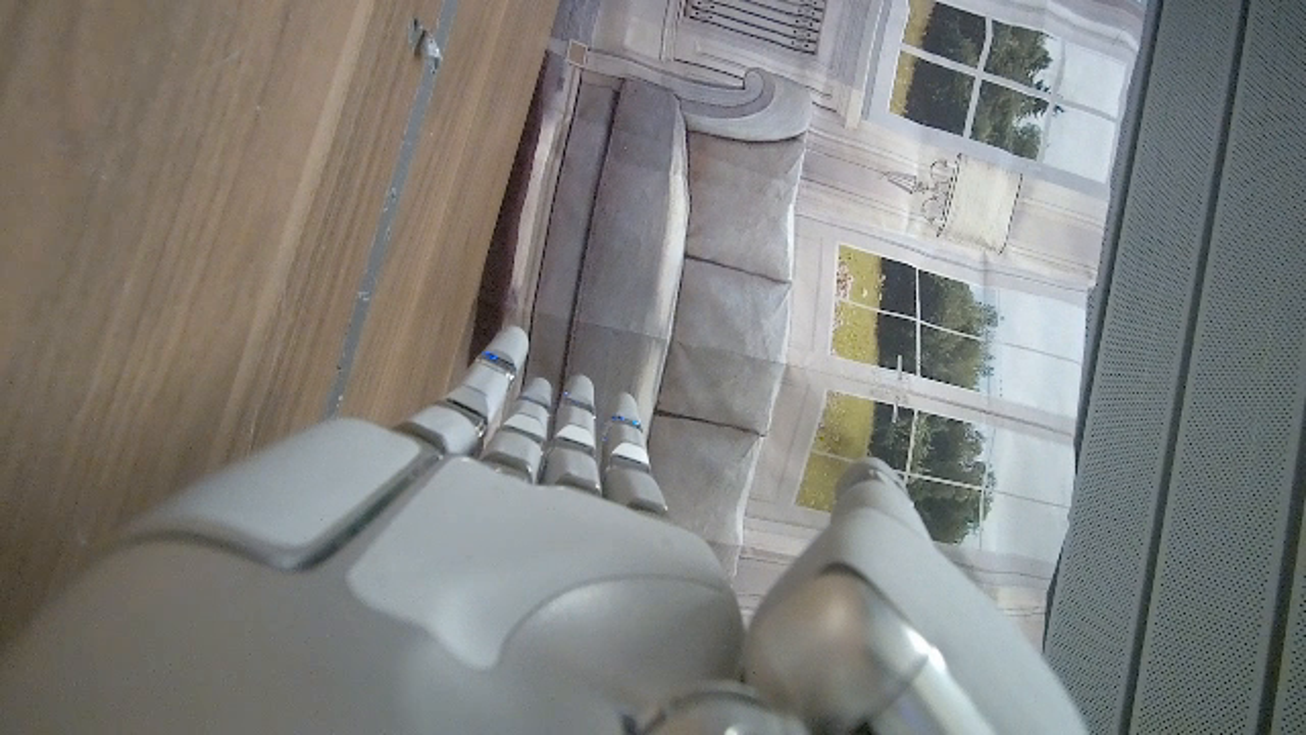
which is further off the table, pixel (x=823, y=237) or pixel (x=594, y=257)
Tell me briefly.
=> It's pixel (x=823, y=237).
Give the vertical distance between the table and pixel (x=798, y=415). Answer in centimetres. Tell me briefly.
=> Its height is 41.9 centimetres.
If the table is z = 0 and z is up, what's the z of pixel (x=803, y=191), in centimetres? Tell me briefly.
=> It's 36.8 centimetres up.
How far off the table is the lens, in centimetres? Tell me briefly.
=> It's 14.6 centimetres up.
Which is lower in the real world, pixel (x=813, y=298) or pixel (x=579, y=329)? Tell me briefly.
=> It's pixel (x=579, y=329).
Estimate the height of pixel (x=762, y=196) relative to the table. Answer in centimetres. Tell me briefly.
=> It's 31.3 centimetres up.
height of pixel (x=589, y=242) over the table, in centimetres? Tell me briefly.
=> Its height is 11.1 centimetres.
